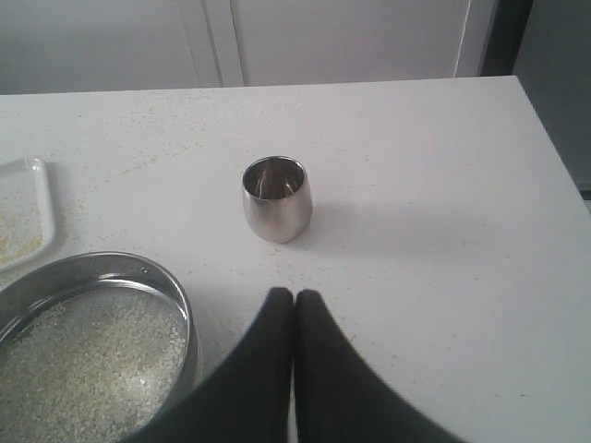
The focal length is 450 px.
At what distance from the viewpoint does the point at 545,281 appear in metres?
0.442

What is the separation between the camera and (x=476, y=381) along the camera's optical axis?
38.3cm

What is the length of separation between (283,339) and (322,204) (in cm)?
45.0

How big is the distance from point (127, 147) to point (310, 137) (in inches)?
10.25

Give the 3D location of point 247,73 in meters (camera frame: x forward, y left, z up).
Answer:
(1.162, 0.121, 0.330)

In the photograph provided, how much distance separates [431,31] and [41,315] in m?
0.968

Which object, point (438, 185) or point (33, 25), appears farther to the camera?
point (33, 25)

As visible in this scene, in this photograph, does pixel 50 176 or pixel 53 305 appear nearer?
pixel 53 305

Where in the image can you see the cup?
[275, 197]

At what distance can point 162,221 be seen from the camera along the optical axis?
0.541 meters

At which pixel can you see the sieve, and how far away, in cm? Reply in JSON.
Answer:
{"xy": [176, 305], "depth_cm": 45.2}

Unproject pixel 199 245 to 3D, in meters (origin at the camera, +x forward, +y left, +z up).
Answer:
(0.512, 0.107, -0.047)

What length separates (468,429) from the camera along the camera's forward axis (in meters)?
0.358

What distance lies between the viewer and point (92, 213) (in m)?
0.562

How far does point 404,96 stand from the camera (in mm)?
675

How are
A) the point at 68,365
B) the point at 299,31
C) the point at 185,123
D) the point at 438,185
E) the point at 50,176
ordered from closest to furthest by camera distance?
the point at 68,365 → the point at 438,185 → the point at 50,176 → the point at 185,123 → the point at 299,31

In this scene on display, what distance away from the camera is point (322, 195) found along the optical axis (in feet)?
1.801

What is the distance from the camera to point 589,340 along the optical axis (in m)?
0.398

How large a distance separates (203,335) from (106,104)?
463 mm
